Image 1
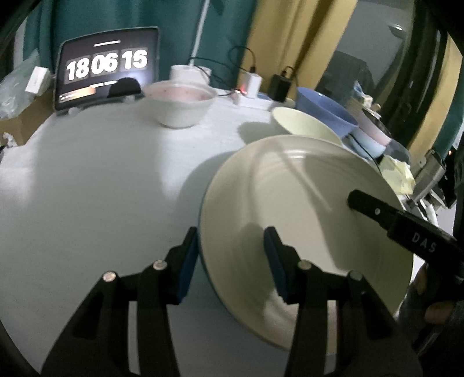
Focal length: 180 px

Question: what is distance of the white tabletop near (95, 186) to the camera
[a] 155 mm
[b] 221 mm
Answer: [a]

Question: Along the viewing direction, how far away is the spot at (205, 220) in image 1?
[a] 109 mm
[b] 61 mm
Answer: [a]

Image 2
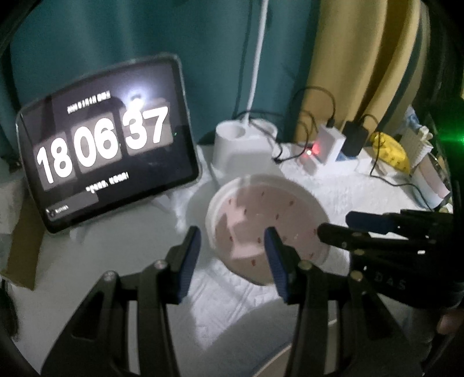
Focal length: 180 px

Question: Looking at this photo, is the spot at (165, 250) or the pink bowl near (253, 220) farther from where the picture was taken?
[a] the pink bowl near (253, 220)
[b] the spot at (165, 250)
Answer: [a]

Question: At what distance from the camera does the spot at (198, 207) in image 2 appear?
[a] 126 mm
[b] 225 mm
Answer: [b]

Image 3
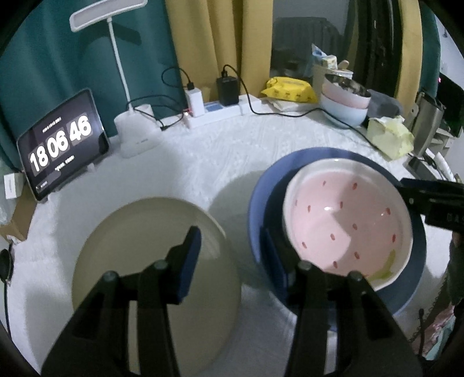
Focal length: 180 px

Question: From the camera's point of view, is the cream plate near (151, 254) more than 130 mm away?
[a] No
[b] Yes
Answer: [b]

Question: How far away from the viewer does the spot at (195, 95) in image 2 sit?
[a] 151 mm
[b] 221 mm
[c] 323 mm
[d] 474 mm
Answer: [b]

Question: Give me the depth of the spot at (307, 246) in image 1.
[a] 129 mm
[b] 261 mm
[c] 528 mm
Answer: [a]

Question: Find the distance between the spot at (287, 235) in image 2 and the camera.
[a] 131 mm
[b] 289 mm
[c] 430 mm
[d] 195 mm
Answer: [d]

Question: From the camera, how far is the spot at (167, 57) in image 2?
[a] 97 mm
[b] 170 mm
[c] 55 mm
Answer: [b]

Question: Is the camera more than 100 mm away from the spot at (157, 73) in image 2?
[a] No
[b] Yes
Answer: [b]

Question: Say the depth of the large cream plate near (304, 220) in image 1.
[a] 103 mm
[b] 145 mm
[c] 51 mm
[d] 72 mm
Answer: [b]

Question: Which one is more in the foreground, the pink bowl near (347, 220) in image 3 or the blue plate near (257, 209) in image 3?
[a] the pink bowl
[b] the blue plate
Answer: [b]

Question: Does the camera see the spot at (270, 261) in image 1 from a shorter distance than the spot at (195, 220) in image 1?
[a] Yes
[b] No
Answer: [a]

